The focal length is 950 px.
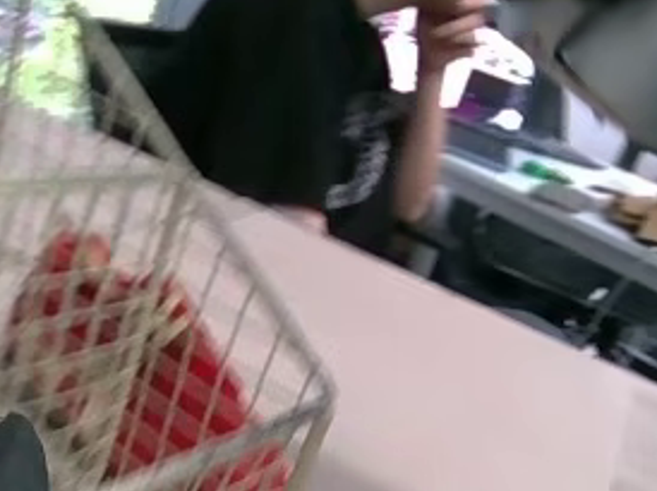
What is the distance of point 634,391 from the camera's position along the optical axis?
0.65 meters

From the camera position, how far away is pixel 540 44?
269mm

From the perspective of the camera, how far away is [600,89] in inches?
10.43

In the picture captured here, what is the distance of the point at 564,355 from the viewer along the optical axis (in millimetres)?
678
